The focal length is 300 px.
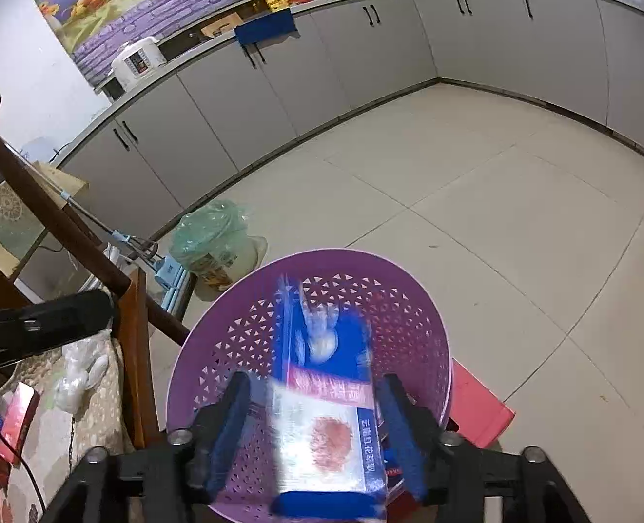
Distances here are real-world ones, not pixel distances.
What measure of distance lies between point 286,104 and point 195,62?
54.4 cm

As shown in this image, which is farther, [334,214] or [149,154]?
[149,154]

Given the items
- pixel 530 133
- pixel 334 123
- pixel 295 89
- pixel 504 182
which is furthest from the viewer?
pixel 334 123

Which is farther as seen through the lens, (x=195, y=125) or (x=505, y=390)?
(x=195, y=125)

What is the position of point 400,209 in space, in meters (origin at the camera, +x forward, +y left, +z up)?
(0.927, -0.249, 0.168)

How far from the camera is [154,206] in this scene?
4.597 ft

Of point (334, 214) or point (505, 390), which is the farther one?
point (334, 214)

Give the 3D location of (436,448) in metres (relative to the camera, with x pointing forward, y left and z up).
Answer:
(0.067, -0.033, -0.051)

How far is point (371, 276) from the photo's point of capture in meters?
0.24

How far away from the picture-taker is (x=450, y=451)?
64mm

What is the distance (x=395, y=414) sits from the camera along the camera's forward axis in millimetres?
89

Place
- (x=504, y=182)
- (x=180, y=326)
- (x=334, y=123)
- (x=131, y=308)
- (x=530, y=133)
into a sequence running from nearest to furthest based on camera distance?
(x=131, y=308) < (x=180, y=326) < (x=504, y=182) < (x=530, y=133) < (x=334, y=123)

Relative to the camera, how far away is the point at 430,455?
0.215ft

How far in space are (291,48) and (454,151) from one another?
3.198ft

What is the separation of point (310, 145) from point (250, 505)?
1611mm

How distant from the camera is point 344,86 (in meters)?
1.53

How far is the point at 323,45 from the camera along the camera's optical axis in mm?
1332

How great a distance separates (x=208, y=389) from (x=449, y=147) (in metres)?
1.23

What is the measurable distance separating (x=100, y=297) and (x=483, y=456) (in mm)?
148

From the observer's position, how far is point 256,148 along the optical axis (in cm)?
151.6

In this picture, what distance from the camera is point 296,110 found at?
1.50 metres

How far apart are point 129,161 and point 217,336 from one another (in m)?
1.41

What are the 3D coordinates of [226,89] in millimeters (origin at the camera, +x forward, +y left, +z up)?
(1263, 458, 873)
